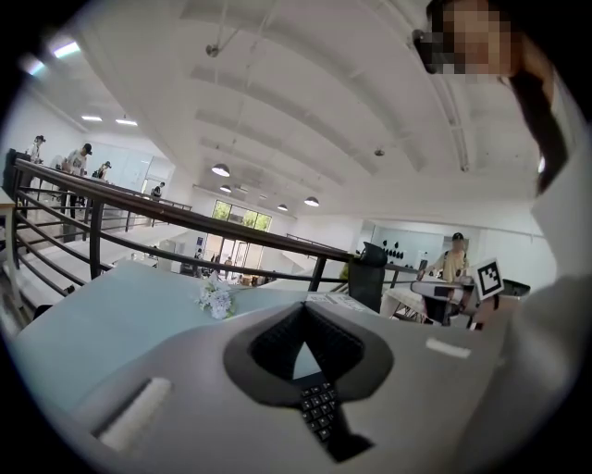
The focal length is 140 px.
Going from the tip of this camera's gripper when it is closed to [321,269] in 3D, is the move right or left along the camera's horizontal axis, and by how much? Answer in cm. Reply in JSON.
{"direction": "right", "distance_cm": 15.4}

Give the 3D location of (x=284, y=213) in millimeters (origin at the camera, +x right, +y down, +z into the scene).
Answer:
(-684, -1004, 6718)

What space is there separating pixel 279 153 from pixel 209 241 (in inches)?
193.77

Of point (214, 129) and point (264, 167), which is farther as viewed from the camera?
point (264, 167)

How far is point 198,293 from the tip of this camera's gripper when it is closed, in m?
0.493

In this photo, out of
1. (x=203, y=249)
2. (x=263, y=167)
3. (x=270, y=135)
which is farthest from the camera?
(x=203, y=249)

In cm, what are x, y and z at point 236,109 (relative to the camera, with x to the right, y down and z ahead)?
(-151.4, -303.2, 256.6)

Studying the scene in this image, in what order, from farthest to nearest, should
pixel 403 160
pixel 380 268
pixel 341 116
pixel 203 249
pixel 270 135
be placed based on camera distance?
pixel 203 249 > pixel 270 135 > pixel 403 160 > pixel 341 116 > pixel 380 268

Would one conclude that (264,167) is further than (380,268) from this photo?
Yes

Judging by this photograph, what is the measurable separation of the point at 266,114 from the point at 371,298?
4.049 m

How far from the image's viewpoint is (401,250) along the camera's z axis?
4.386 metres

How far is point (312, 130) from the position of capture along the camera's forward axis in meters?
3.061

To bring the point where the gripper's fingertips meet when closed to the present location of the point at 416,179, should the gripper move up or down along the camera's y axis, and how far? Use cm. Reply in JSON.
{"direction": "up", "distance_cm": 157.8}

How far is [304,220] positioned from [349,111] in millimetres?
4823

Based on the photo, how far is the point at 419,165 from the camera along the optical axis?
268.0 centimetres

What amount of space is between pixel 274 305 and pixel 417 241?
5.412 m

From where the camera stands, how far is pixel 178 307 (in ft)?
0.988

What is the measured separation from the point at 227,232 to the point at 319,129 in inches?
140.78

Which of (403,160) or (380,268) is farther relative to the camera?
(403,160)

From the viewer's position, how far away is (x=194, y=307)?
33.3 centimetres

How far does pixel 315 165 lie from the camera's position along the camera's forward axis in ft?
14.517

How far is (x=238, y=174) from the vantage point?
5.366m

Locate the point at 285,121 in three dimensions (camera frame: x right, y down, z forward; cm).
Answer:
(-32.6, -278.7, 291.4)

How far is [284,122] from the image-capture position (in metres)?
2.942

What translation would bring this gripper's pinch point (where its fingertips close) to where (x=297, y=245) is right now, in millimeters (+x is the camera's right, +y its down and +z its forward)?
(-15, 17, 714)

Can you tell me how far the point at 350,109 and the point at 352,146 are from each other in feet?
3.786

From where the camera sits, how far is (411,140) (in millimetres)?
2141
